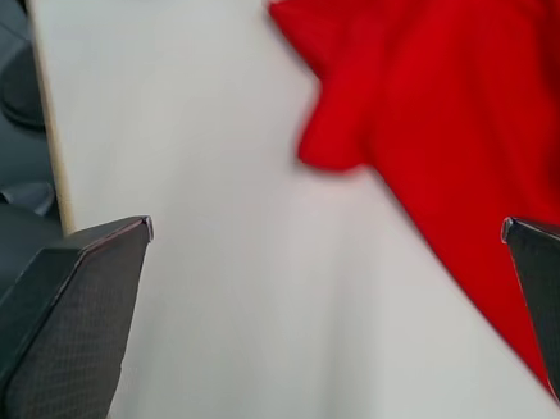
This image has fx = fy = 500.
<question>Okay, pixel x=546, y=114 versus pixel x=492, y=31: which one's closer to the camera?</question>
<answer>Pixel x=546, y=114.</answer>
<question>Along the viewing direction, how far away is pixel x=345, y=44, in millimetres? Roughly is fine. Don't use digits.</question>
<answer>Two hundred ninety-six millimetres.</answer>
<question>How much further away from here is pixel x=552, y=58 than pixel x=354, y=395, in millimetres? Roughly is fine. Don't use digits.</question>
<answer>Eighty-seven millimetres.</answer>
